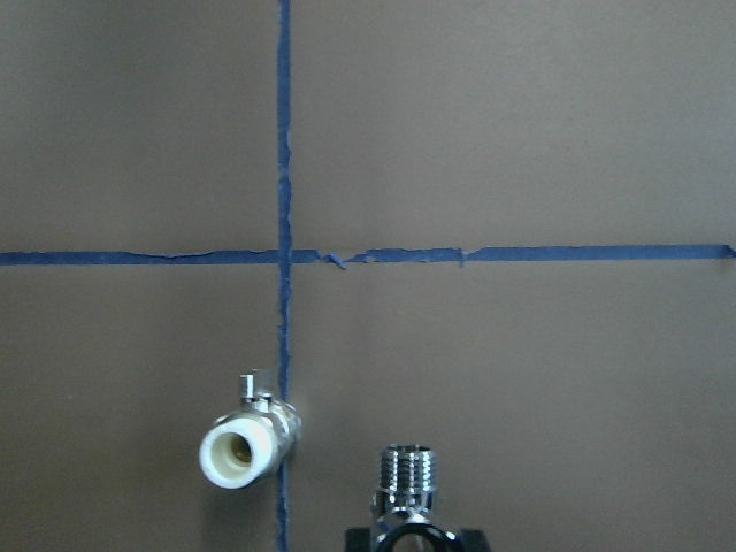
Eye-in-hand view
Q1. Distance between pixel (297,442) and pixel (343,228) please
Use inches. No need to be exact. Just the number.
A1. 6

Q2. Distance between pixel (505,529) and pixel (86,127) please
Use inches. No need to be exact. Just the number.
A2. 16

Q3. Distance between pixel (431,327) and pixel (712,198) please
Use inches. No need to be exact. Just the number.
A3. 8

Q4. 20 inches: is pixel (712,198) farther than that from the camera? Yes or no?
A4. No.

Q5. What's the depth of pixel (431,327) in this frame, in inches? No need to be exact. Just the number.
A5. 15

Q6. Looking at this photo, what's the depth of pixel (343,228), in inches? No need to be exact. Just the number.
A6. 15

